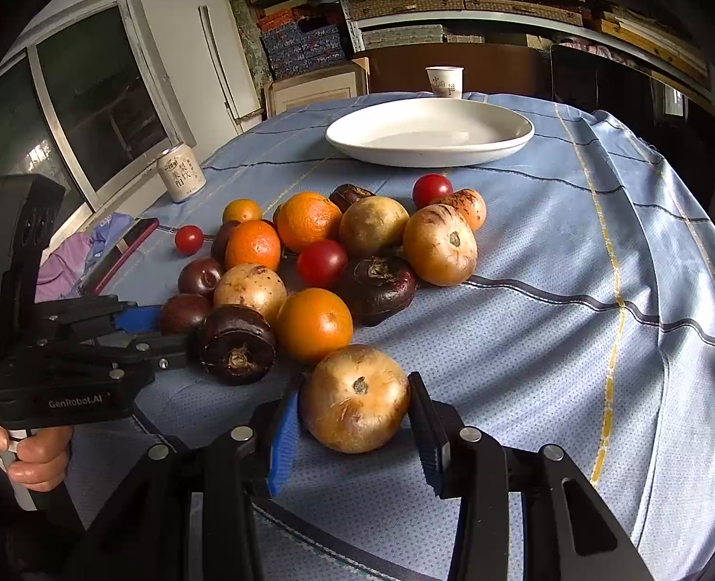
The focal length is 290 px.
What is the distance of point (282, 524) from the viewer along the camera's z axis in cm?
8.1

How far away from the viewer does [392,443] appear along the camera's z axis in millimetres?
104

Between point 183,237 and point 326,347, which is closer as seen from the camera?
point 326,347

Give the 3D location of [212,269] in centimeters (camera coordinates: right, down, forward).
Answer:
(-10.1, -1.6, 18.5)

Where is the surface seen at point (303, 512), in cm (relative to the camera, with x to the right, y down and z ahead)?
(-2.1, 8.6, 8.6)

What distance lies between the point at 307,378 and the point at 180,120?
1.597 m

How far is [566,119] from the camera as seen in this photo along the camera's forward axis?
1.229 feet

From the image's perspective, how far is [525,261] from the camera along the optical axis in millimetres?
164

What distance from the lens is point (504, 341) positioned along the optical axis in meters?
0.132

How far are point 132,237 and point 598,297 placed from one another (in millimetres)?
545

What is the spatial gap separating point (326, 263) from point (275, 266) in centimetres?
4.2

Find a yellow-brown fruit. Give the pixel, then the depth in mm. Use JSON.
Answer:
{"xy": [354, 397], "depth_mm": 100}

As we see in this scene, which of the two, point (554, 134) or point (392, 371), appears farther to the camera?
point (554, 134)

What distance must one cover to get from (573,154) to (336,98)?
132.2 centimetres

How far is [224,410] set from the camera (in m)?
0.126

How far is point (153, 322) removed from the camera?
159 millimetres

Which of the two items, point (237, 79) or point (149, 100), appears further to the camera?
point (237, 79)

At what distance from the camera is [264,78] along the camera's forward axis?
135.1 cm
